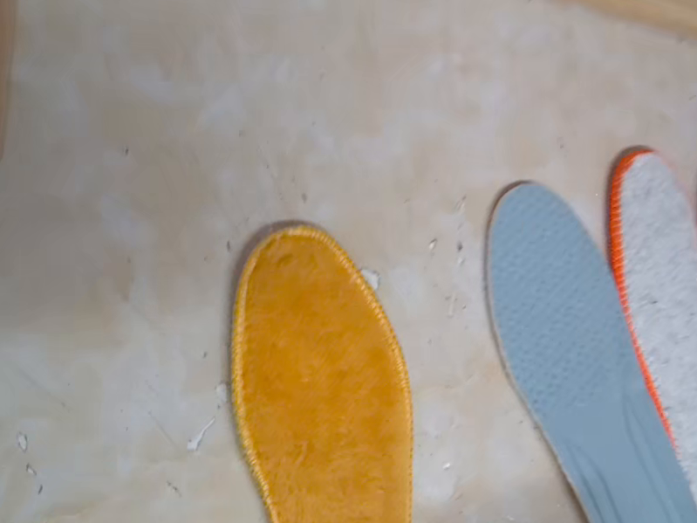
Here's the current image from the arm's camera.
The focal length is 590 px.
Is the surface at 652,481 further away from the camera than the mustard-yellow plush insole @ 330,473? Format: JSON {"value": true}
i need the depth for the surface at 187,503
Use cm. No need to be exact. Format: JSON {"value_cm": 24}
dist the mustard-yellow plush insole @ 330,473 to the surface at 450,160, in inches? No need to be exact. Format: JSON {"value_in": 6}
